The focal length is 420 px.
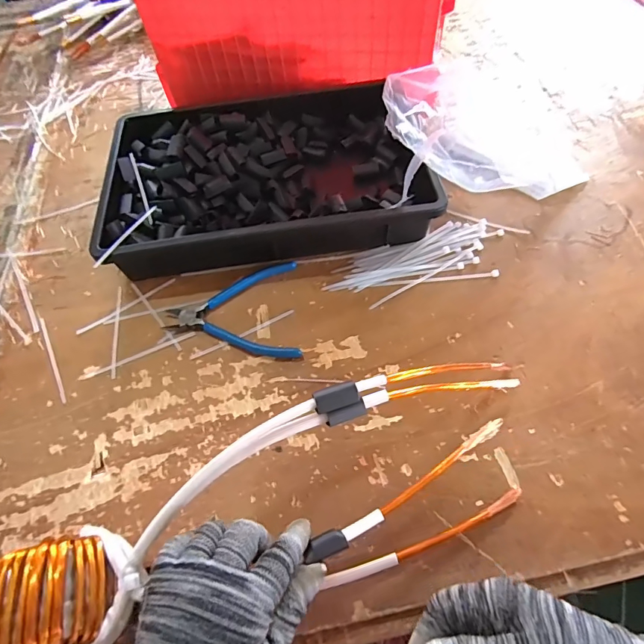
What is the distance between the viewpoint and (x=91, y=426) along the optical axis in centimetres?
39.5

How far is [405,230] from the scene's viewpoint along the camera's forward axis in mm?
458

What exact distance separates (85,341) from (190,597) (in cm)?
30.5

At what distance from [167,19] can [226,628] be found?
0.63 m

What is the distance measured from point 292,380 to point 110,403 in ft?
0.57

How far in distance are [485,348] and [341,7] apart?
16.53 inches

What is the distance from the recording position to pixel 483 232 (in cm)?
48.1

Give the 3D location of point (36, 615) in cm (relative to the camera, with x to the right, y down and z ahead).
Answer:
(-16.2, 16.8, 24.2)

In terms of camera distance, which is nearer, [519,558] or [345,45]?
[519,558]

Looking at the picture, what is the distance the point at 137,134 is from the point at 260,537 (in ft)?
1.64

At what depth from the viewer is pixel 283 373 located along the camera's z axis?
0.41m

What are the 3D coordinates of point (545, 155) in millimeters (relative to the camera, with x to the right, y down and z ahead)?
(288, -214, 545)

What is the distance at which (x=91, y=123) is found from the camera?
2.135 ft

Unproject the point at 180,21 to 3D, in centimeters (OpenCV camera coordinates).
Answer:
(-17.6, -37.4, 52.8)

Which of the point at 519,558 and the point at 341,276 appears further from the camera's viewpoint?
the point at 341,276

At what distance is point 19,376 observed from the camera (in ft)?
1.41

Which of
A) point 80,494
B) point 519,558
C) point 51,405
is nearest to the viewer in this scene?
point 519,558

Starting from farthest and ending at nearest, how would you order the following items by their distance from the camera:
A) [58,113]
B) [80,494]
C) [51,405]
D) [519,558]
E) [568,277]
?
1. [58,113]
2. [568,277]
3. [51,405]
4. [80,494]
5. [519,558]

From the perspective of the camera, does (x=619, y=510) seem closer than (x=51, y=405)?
Yes

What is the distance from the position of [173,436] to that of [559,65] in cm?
75.6

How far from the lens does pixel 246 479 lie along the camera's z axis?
1.192 feet

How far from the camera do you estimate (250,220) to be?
0.49 metres

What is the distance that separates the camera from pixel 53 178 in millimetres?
587
